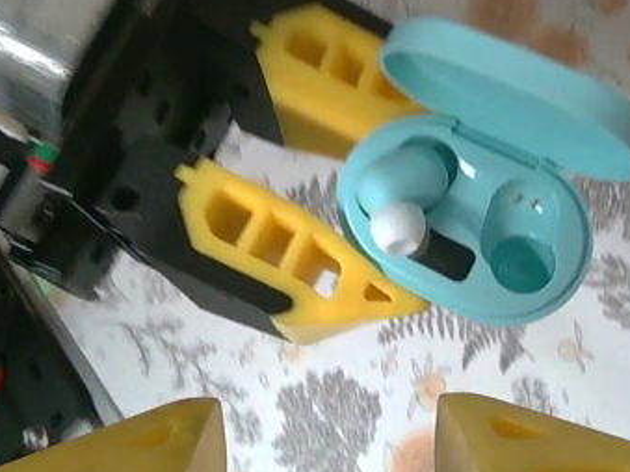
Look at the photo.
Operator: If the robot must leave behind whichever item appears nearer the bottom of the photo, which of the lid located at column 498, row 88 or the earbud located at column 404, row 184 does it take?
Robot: the lid
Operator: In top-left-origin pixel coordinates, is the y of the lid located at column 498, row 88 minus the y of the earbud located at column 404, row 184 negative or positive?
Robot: negative
